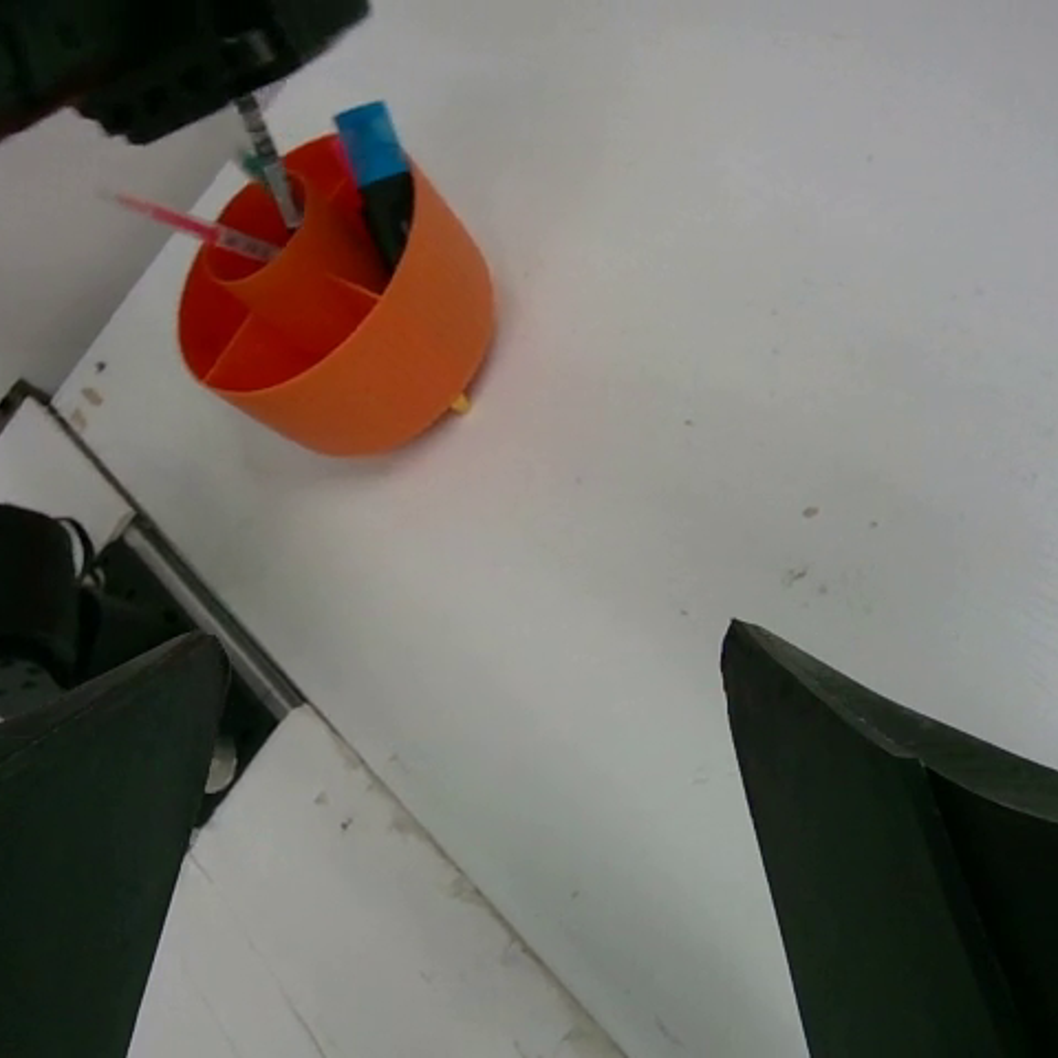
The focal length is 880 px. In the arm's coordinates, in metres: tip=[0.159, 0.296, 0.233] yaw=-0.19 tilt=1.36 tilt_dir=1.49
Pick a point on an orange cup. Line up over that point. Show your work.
Orange cup: at (349, 358)
Spot straight below the gripper: (766, 811)
Gap right in the picture: about -0.130 m
Gap up in the picture: about 0.189 m
Picture right, in the arm's axes = (cos(yaw), sin(yaw)) = (cos(-0.19), sin(-0.19)) = (0.982, -0.189)
Picture up, in the arm's axes = (-sin(yaw), cos(yaw)) = (0.189, 0.982)
Move = gap right * picture right + gap up * picture up = -0.130 * (0.982, -0.189) + 0.189 * (0.189, 0.982) = (-0.092, 0.210) m
Goal = tip + move = (0.159, 0.296) + (-0.092, 0.210) = (0.067, 0.506) m
Distance to move = sqrt((-0.092)^2 + 0.210^2) = 0.229 m
Already lined up (within 0.02 m)? 0.229 >= 0.02, so no
